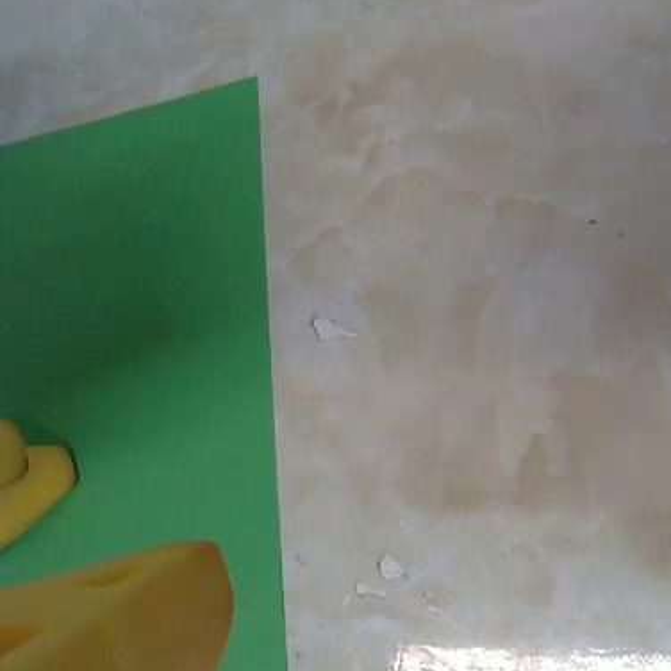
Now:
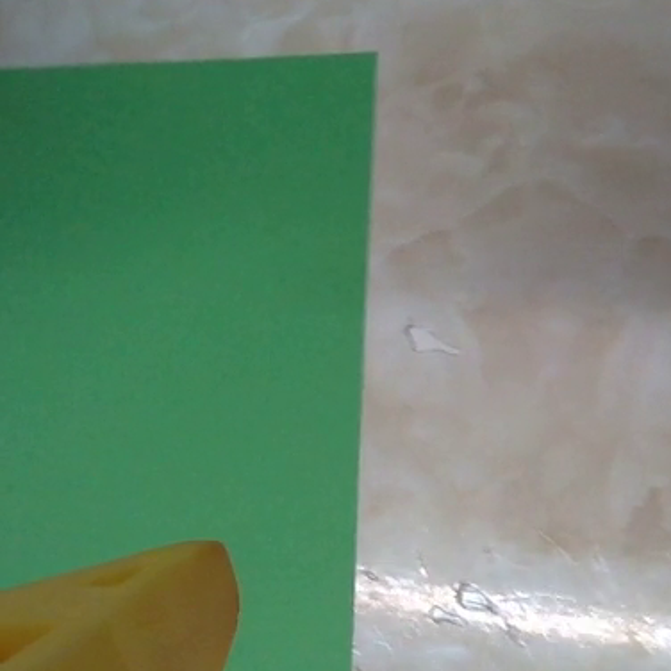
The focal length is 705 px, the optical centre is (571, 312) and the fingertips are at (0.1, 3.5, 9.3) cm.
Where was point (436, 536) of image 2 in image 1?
[352, 512]
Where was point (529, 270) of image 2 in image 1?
[408, 250]
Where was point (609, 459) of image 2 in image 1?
[493, 413]
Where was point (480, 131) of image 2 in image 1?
[356, 134]
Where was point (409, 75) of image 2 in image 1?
[295, 98]
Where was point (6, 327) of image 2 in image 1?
out of view
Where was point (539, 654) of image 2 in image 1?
[454, 615]
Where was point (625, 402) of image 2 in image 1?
[501, 356]
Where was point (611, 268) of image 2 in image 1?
[476, 235]
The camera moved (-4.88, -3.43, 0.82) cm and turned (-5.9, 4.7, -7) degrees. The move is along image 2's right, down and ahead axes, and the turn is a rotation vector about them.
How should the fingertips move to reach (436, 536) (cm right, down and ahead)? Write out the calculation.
In image 1: (352, 512)
Lens distortion: small
Corrected for the turn = (352, 512) rotated by (5.9, -4.7, 7) degrees = (274, 409)
Shift in x = 274 - 436 = -162 px
Pixels from centre = 274 - 571 = -297 px
Depth = (focal length * move right - pixels from centre * move ahead) / shift = (705 * (-4.88) - (-297) * 0.82) / (-162) = (-3440.4 - (-243.54)) / (-162) = -3196.86 / (-162) = 19.7 cm
Right of the camera = (x - centre x) * depth / focal length = (436 - 571) * 19.7 / 705 = -3.8 cm
Down from the camera = (y - centre y) * depth / focal length = (536 - 312) * 19.7 / 705 = 6.3 cm
Offset = (right, down, depth) - fingertips = (-3.8, 6.3, 19.7) - (0.1, 3.5, 9.3) = (-3.9, 2.8, 10.4) cm
Between the fingers? no
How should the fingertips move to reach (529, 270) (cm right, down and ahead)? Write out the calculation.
In image 1: (408, 250)
Lens distortion: small
Corrected for the turn = (408, 250) rotated by (5.9, -4.7, 7) degrees = (356, 150)
Shift in x = 356 - 529 = -173 px
Pixels from centre = 356 - 571 = -215 px
Depth = (focal length * move right - pixels from centre * move ahead) / shift = (705 * (-4.88) - (-215) * 0.82) / (-173) = (-3440.4 - (-176.3)) / (-173) = -3264.1 / (-173) = 18.9 cm
Right of the camera = (x - centre x) * depth / focal length = (529 - 571) * 18.9 / 705 = -1.1 cm
Down from the camera = (y - centre y) * depth / focal length = (270 - 312) * 18.9 / 705 = -1.1 cm
Offset = (right, down, depth) - fingertips = (-1.1, -1.1, 18.9) - (0.1, 3.5, 9.3) = (-1.2, -4.6, 9.6) cm
Between the fingers? no
